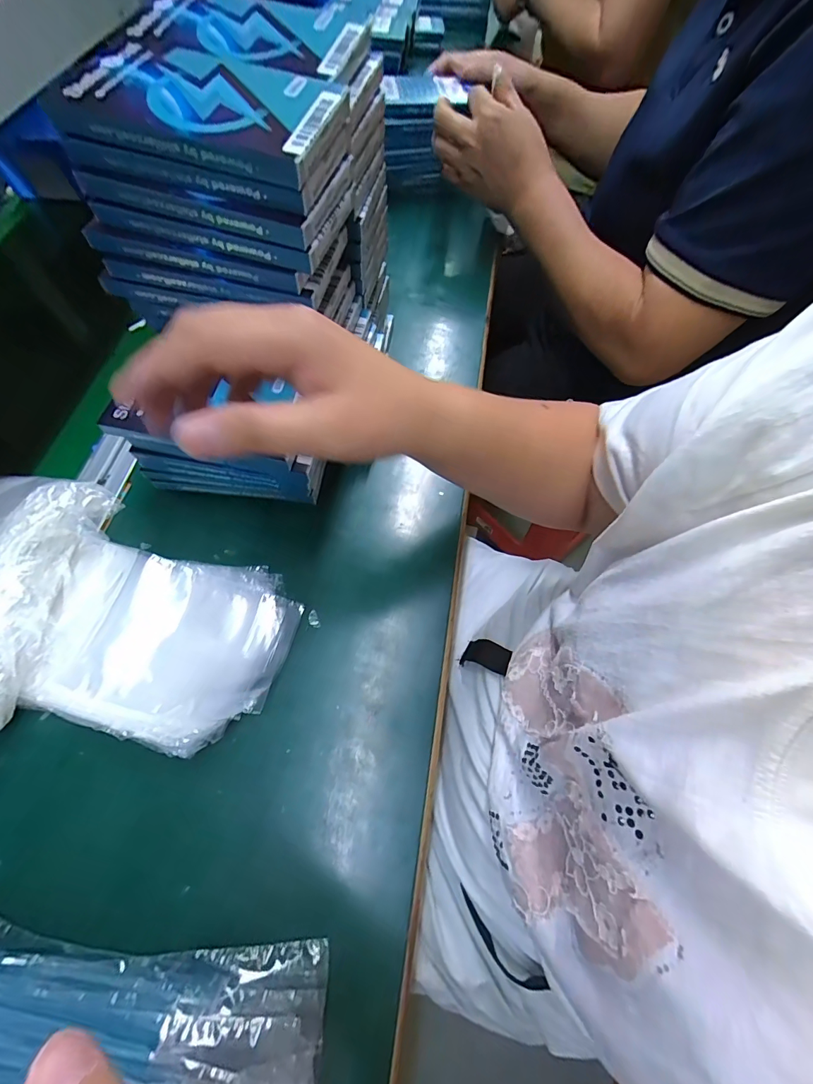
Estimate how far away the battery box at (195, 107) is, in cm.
21.0
